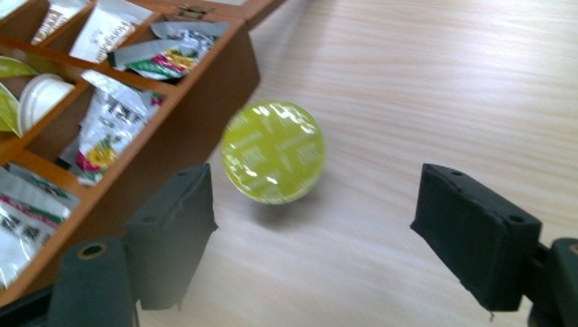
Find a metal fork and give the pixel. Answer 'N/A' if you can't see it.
N/A
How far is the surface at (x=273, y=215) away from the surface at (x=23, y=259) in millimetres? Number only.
119
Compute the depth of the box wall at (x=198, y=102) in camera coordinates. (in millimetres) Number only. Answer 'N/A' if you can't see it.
168
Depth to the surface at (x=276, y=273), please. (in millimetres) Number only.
154
